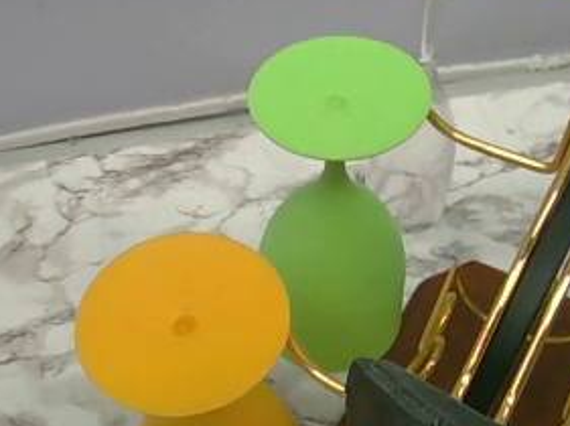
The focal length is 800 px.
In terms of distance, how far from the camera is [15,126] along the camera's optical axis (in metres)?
0.721

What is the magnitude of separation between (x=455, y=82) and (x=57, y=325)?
0.404 meters

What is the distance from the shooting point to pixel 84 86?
2.288ft

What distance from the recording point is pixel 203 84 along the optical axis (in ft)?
2.365

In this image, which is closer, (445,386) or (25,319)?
(445,386)

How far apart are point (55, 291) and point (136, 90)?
205 millimetres

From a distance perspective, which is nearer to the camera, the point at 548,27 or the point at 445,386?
the point at 445,386

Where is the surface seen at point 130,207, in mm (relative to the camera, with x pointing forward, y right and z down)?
(659, -129, -4)

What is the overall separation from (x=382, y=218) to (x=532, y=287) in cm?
13.2

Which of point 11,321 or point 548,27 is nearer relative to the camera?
point 11,321

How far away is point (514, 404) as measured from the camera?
266mm

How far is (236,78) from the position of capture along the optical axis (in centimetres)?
72.1

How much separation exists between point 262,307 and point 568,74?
54.5 centimetres

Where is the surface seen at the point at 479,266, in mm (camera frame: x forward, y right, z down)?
(602, 138, 40)

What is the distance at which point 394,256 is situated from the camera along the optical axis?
408 millimetres

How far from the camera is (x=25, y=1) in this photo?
62.1 centimetres

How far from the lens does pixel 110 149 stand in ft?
2.308

